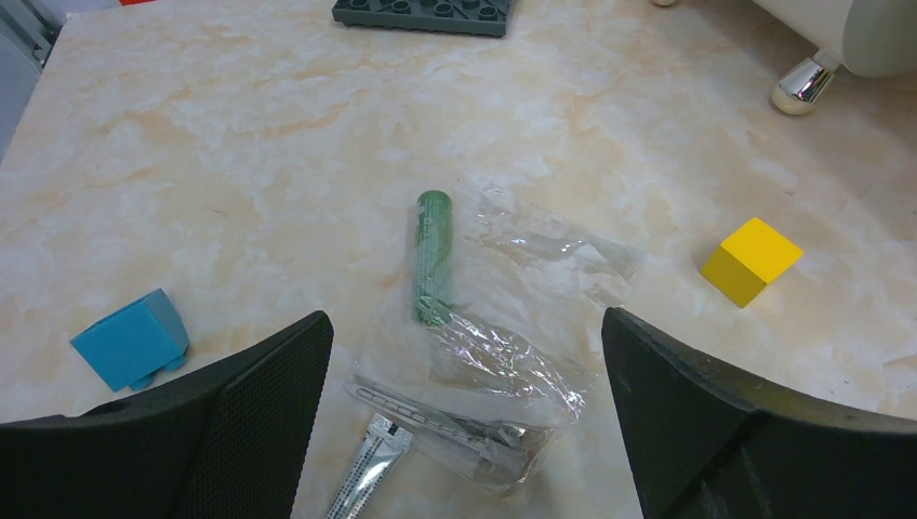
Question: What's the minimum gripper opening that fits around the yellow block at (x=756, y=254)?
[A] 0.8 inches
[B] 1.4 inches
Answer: [B] 1.4 inches

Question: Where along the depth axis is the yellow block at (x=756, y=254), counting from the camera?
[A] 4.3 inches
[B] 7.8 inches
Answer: [B] 7.8 inches

